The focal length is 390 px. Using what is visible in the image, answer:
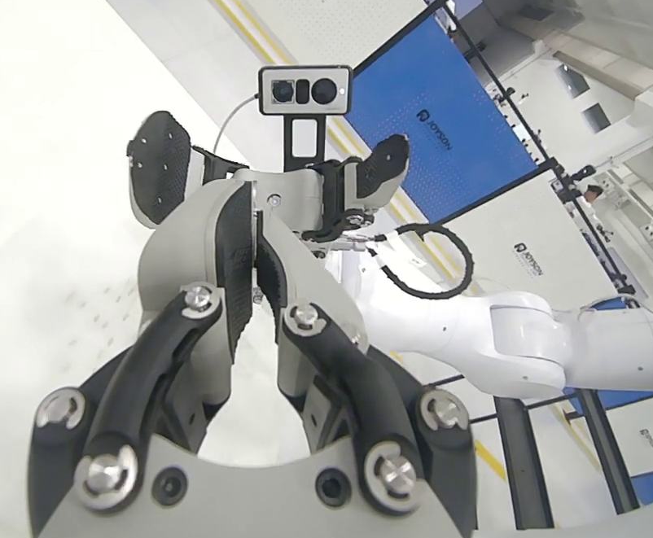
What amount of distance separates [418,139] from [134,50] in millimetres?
3031

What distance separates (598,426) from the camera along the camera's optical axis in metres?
1.882

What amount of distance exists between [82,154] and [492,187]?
355.0 centimetres

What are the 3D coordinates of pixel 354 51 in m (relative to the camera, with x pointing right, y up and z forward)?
(0.233, 1.658, 2.871)

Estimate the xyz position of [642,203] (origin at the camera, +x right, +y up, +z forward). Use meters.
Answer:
(4.016, 0.844, 5.408)

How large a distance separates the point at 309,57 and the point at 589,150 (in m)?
4.440

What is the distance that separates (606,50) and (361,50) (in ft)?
16.531

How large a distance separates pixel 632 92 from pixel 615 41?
100.9 cm

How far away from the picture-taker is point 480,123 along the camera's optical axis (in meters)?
3.140

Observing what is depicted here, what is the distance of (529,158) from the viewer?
328.9 cm

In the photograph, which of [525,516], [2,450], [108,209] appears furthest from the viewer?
[525,516]

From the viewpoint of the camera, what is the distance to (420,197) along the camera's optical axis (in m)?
3.613

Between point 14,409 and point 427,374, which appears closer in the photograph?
point 14,409

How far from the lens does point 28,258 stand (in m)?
0.293

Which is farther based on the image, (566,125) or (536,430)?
(566,125)

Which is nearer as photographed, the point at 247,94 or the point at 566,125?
the point at 247,94

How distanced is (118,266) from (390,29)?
9.897 feet

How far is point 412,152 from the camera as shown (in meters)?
3.349

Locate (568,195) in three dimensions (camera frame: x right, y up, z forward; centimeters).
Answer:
(202.1, 62.0, 352.2)

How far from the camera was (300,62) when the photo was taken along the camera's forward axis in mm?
2985

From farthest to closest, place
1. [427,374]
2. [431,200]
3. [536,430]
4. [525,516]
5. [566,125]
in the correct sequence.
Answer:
[566,125] → [536,430] → [431,200] → [427,374] → [525,516]

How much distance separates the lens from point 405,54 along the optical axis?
284.8cm

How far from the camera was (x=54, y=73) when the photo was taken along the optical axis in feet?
1.249
